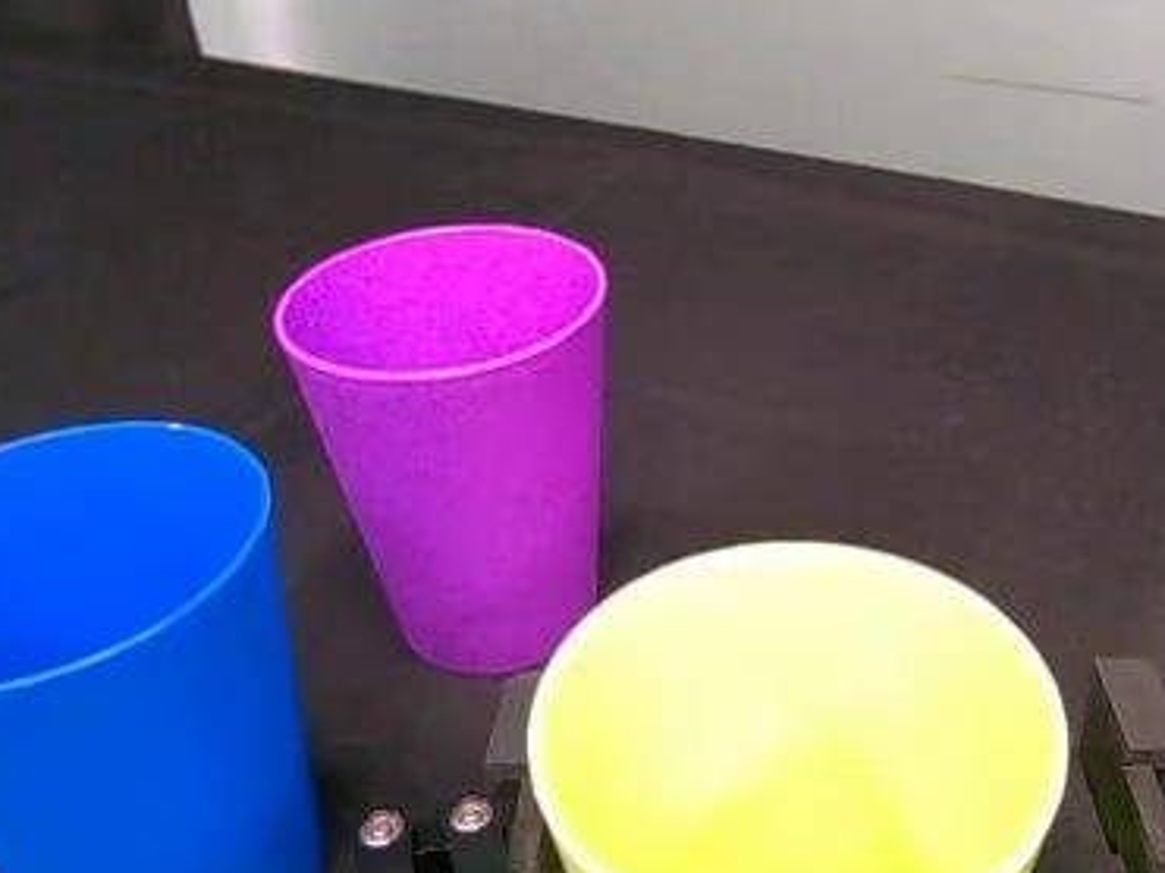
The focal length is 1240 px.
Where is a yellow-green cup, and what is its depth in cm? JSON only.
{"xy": [796, 742], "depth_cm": 18.5}
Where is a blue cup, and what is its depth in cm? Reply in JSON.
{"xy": [51, 629], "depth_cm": 21.0}
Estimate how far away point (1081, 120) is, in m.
0.72
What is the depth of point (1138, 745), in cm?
16.7
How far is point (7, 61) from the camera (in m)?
0.66
